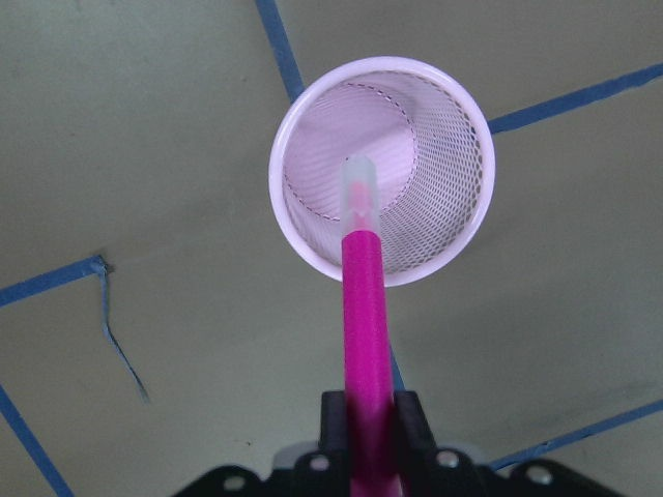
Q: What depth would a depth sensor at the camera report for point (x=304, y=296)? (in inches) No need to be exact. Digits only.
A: 12
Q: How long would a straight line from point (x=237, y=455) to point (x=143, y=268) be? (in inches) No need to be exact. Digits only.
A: 6
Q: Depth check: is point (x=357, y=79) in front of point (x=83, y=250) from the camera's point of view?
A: Yes
